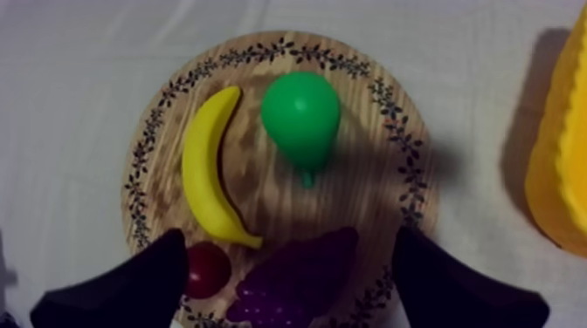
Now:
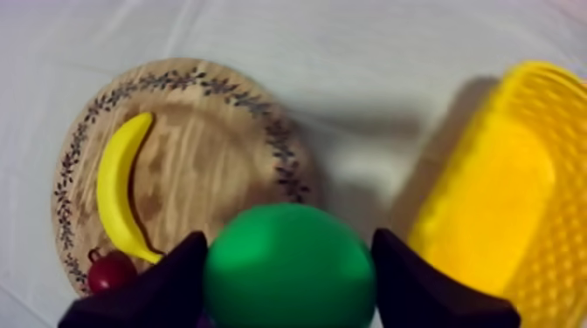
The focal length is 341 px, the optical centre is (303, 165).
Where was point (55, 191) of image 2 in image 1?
[126, 184]
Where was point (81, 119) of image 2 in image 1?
[155, 104]
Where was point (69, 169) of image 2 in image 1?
[142, 158]
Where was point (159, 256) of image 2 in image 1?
[259, 240]
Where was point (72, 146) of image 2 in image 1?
[145, 133]
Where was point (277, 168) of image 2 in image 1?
[386, 126]
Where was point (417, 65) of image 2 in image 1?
[495, 22]
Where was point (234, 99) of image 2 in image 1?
[329, 63]
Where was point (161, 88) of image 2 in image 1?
[245, 62]
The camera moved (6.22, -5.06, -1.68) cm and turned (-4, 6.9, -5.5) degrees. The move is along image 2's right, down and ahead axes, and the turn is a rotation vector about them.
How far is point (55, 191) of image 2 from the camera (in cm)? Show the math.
Same point in image 1: (126, 184)
Lens distortion: too large to triangulate
Depth by eye ~ 31.5 cm
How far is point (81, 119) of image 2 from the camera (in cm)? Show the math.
Same point in image 1: (155, 104)
Lens distortion: too large to triangulate
Depth by eye ~ 32.0 cm
